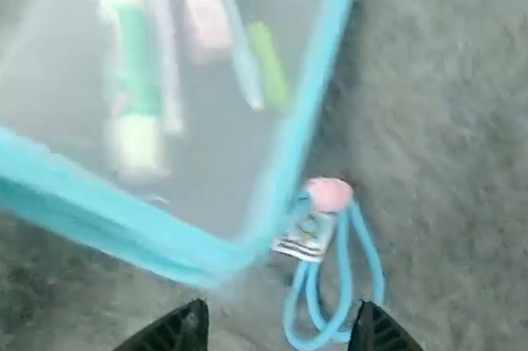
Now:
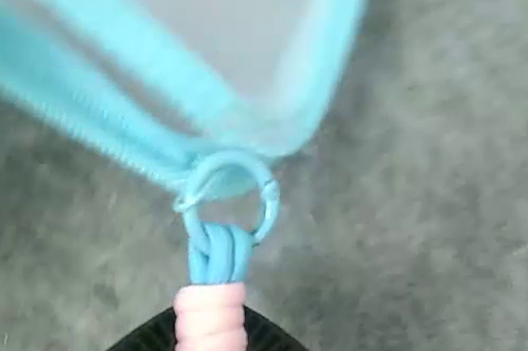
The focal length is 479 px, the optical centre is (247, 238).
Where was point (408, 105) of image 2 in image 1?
[359, 199]
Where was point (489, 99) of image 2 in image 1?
[423, 189]
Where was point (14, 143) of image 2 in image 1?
[73, 248]
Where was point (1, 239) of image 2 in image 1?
[69, 316]
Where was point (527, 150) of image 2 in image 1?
[454, 226]
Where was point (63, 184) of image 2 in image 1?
[109, 275]
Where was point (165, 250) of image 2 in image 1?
hidden
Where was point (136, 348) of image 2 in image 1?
on the gripper
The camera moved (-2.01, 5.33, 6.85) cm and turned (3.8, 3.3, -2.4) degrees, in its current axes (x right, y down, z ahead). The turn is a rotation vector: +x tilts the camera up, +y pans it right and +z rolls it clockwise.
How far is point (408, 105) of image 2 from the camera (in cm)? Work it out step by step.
In image 1: (359, 199)
Lens distortion: small
Corrected for the turn = (359, 199) rotated by (-3.8, -3.3, 2.4) degrees = (331, 235)
Parallax in y = 235 - 105 = 130 px
Pixels from centre = 235 - 238 = -3 px
Depth = (focal length × move down - pixels from centre × move ahead) / parallax = (479 × 5.33 - (-3) × 6.85) / 130 = (2553.07 - (-20.55)) / 130 = 2573.62 / 130 = 19.8 cm
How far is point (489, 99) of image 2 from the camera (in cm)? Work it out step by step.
In image 1: (423, 189)
Lens distortion: small
Corrected for the turn = (423, 189) rotated by (-3.8, -3.3, 2.4) degrees = (393, 228)
Parallax in y = 228 - 99 = 129 px
Pixels from centre = 228 - 238 = -10 px
Depth = (focal length × move down - pixels from centre × move ahead) / parallax = (479 × 5.33 - (-10) × 6.85) / 129 = (2553.07 - (-68.5)) / 129 = 2621.57 / 129 = 20.3 cm
